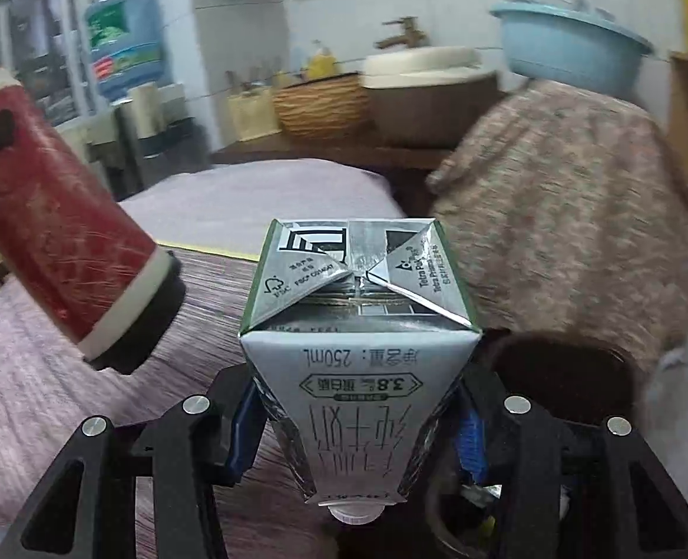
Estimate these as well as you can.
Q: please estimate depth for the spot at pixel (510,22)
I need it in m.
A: about 0.485 m
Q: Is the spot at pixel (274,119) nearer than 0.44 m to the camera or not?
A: no
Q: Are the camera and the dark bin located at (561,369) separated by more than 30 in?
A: no
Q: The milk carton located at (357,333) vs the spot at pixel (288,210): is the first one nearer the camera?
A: yes
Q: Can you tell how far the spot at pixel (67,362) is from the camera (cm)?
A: about 29.5 cm
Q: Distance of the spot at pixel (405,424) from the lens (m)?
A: about 0.089 m
